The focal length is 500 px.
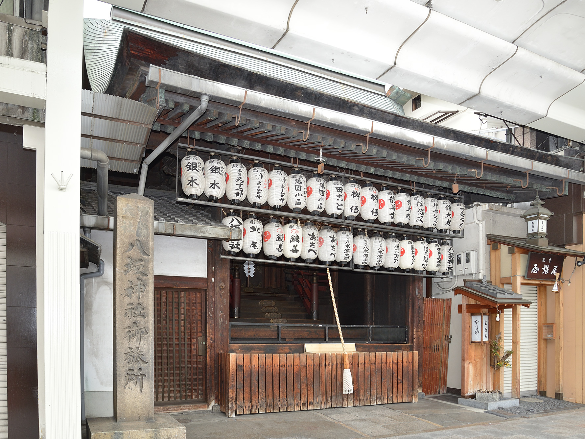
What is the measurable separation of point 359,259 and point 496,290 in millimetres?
3597

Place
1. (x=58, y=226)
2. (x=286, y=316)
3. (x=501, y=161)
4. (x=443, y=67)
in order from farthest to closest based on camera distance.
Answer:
(x=286, y=316) > (x=501, y=161) > (x=443, y=67) > (x=58, y=226)

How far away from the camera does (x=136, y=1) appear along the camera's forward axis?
7267mm

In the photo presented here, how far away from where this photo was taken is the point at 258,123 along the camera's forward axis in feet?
29.9

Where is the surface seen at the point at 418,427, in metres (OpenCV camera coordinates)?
(2.40, 3.97, 9.52)

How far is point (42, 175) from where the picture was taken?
268 inches

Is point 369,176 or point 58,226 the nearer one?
point 58,226

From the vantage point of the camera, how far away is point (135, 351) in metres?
6.44

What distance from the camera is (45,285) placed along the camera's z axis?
19.2 ft

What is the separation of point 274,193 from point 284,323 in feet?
13.1

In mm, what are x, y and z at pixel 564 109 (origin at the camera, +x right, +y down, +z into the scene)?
(6212, -2500, 11329)

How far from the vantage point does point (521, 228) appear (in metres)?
14.3

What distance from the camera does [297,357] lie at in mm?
10712

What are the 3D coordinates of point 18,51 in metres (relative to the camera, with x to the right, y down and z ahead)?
(-3.51, -2.15, 6.55)

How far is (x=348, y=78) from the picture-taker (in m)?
15.6

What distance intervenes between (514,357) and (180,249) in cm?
848

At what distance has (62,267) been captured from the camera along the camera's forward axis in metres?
5.92

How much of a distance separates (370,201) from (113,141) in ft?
19.1

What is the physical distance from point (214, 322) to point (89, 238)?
327 centimetres

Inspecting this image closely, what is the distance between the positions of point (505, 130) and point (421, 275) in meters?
8.03

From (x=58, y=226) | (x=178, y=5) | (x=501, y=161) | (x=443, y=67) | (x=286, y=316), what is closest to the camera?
(x=58, y=226)

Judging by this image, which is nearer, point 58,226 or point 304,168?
point 58,226

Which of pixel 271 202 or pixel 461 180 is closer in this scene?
pixel 271 202
